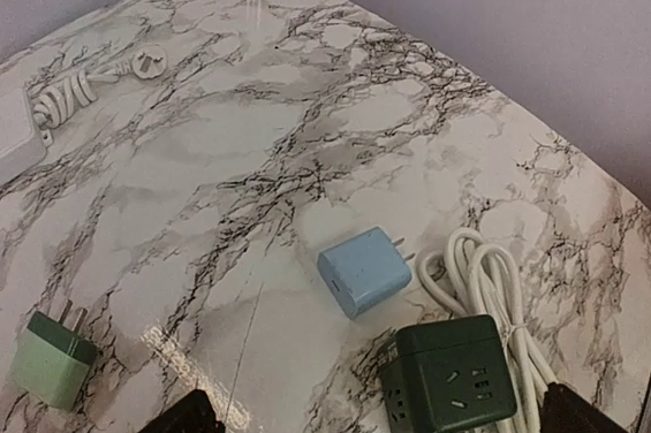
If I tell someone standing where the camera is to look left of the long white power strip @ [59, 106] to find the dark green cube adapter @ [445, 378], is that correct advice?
No.
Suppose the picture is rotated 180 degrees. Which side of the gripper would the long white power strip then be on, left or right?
Right.
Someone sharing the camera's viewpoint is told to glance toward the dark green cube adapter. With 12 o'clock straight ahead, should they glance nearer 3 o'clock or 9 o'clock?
3 o'clock.
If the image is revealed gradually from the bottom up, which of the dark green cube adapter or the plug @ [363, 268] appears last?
The plug.
